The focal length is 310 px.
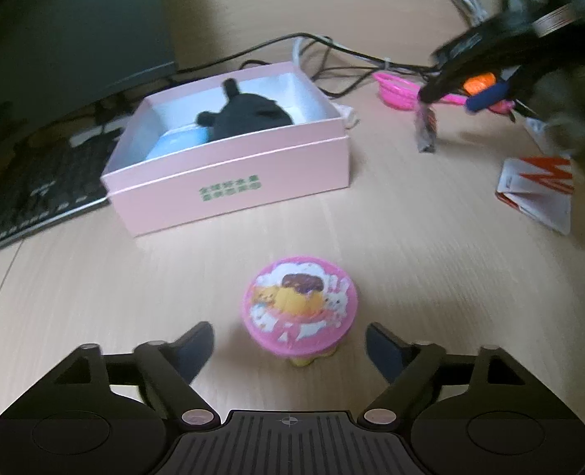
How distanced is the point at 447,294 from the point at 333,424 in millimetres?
157

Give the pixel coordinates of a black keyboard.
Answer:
(18,203)

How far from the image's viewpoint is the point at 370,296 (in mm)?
190

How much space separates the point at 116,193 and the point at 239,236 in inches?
4.17

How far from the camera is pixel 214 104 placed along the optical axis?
1.184 ft

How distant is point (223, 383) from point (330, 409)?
0.203 feet

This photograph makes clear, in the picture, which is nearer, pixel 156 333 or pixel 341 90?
pixel 156 333

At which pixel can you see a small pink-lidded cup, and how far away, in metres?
[300,305], 0.142 metres

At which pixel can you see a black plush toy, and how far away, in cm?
(245, 113), 24.9 cm

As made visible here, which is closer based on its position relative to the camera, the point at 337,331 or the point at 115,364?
the point at 115,364

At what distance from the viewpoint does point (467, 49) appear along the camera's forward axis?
154 mm

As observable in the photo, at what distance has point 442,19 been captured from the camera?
0.39 m

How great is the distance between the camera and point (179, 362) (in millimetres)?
102

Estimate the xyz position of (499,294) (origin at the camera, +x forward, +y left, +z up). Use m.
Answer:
(0.177, -0.142, -0.037)

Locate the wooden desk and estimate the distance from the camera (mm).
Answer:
(411, 248), 213 mm

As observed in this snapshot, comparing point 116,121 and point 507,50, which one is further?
point 116,121

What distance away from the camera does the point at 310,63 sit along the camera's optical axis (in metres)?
0.45

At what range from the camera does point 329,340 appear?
0.13 meters

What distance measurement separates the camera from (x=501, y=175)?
0.849ft

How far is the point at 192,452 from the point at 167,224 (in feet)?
0.75

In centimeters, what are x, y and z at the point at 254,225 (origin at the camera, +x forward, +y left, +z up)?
(24.5, 3.0, 1.0)
